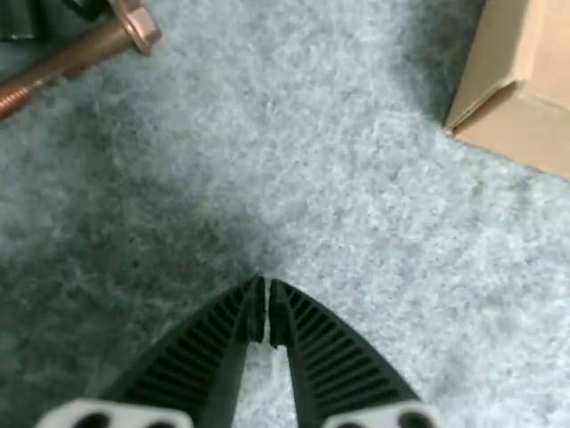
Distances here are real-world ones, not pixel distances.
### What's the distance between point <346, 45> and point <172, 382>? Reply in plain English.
A straight line from point <346, 45> to point <172, 382> would be 12.1 cm long.

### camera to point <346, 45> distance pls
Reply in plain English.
From where the picture was taken, point <346, 45> is about 14.4 cm away.

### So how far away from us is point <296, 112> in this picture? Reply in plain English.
The camera sees point <296, 112> at a depth of 14.0 cm.

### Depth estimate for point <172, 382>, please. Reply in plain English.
Point <172, 382> is at a depth of 8.4 cm.

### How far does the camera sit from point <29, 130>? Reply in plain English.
The estimated depth of point <29, 130> from the camera is 13.5 cm.

